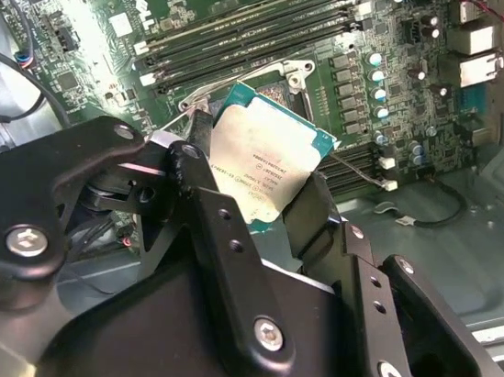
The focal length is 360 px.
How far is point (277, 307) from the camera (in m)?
0.068
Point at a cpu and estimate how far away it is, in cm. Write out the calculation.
Pixel: (274, 166)
Opposite edges: (212, 132), (302, 186)
Size in pixels = sqrt((302 - 212)^2 + (186 - 132)^2) = 105 px
True size: about 4.2 cm
Distance = focal length * true size / size in pixels = 360 * 4.2 / 105 = 14.4 cm
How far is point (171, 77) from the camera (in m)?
0.263
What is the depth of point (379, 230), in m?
0.277
